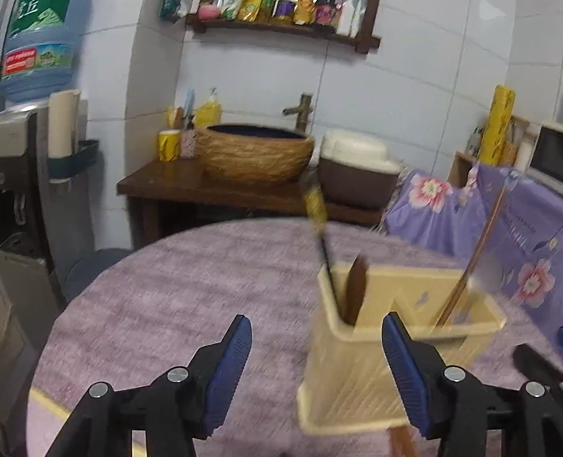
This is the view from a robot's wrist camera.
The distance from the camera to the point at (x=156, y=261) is 44 cm.
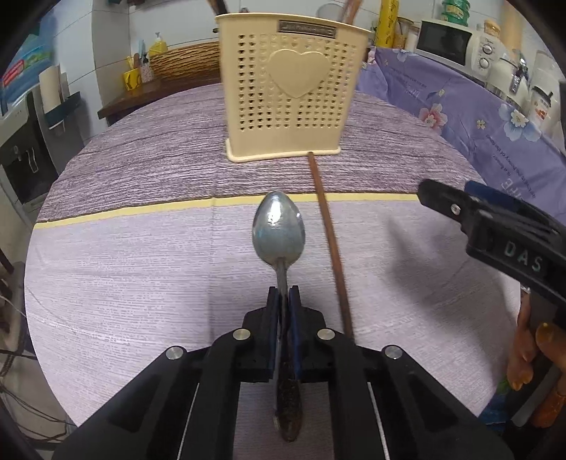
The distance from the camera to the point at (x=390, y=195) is 20 cm.
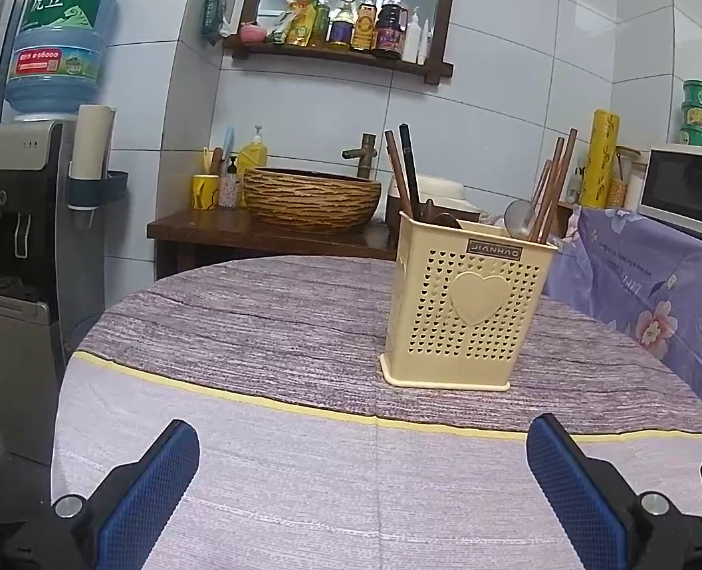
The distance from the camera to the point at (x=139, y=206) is 97 cm.
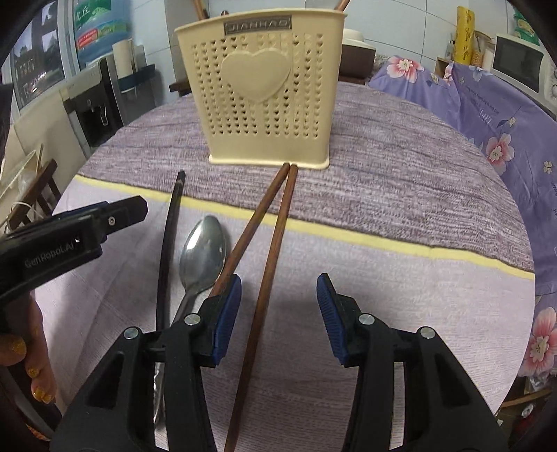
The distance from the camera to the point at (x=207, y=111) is 18 cm.
